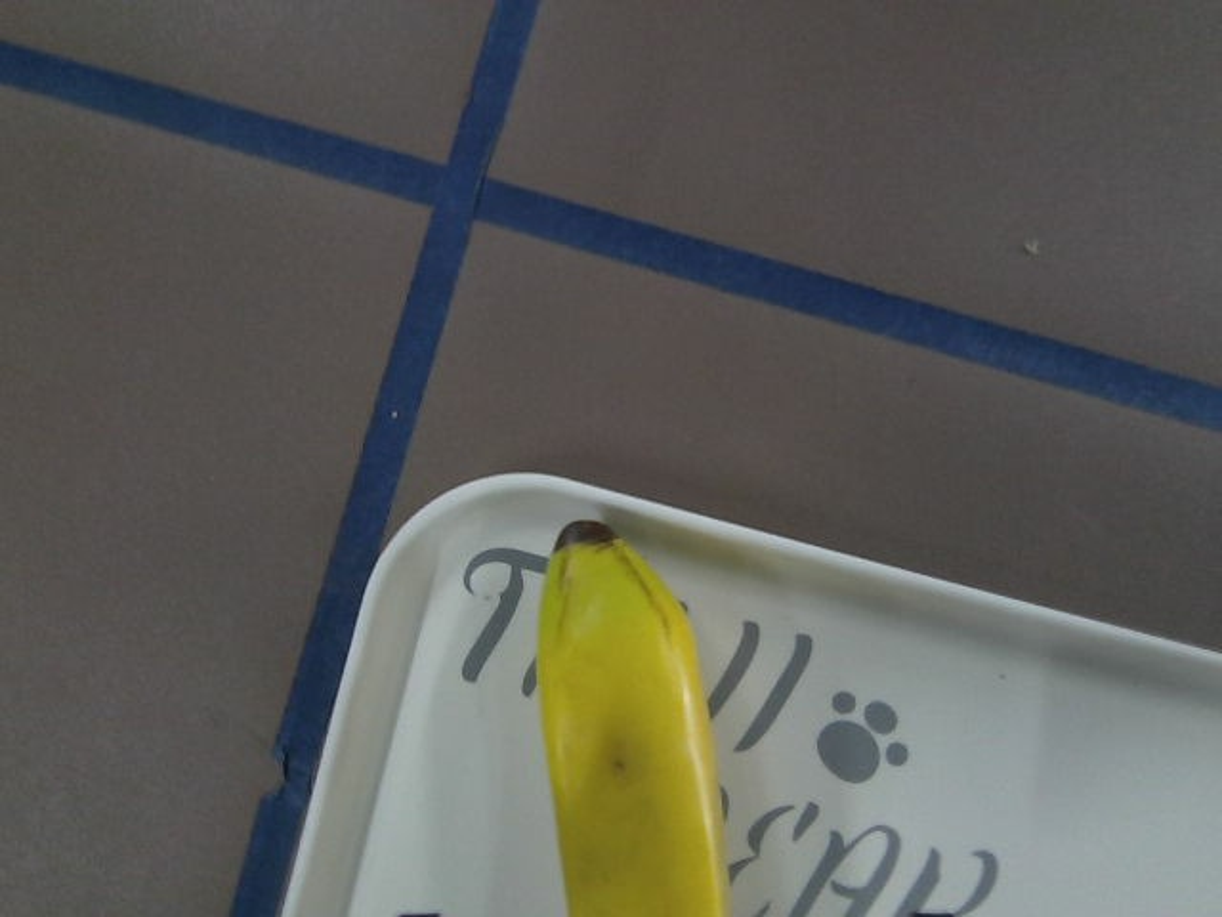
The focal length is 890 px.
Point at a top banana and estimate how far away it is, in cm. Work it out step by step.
Position in the image: (625, 711)
Edge pixels: (545, 732), (706, 712)
Size in pixels = √((706 − 545)² + (732 − 712)²) = 162 px
Real size ≈ 3.0 cm
Depth = focal length × real size ÷ size in pixels = 890 × 3.0 ÷ 162 = 16.5 cm
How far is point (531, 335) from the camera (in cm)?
20.0
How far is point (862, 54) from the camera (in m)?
0.20
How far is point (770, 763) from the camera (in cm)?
19.4
